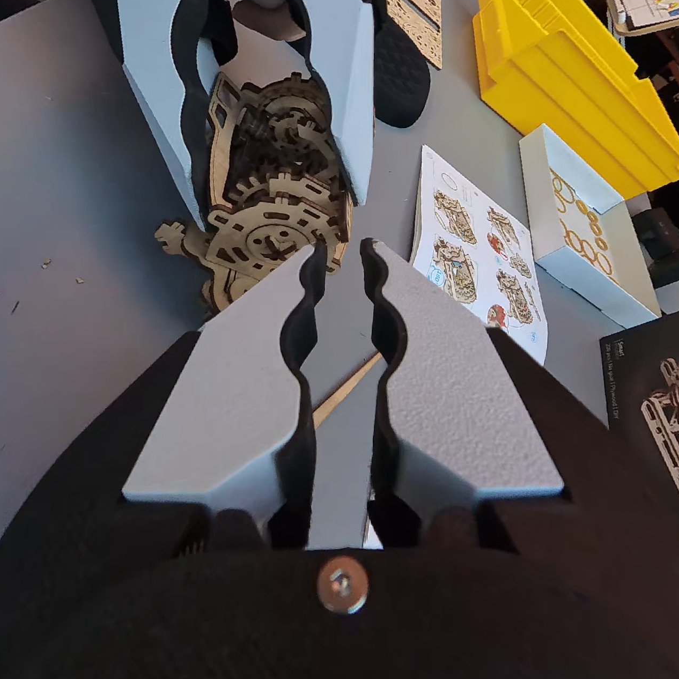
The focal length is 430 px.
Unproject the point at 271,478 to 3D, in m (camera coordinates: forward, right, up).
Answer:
(0.073, -0.011, -0.022)

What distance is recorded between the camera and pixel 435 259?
29.0 centimetres

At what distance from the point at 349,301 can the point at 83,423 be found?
139 mm

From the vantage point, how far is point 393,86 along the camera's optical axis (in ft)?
1.046

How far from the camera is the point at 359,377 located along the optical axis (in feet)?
0.754

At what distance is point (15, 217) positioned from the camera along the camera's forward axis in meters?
0.163

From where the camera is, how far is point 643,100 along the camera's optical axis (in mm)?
584

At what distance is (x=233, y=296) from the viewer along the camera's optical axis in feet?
0.553

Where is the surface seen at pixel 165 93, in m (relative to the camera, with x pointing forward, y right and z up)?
(0.142, -0.061, 0.086)

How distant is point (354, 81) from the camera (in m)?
0.134

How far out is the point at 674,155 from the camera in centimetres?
47.8

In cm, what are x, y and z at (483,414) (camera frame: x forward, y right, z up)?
(7.7, 2.5, -1.3)

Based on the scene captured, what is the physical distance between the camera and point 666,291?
1.940 feet

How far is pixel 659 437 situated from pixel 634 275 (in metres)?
0.235

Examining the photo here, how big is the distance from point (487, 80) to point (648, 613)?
1.738 feet

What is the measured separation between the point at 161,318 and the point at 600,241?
0.525 metres

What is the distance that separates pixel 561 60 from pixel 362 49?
0.392 metres
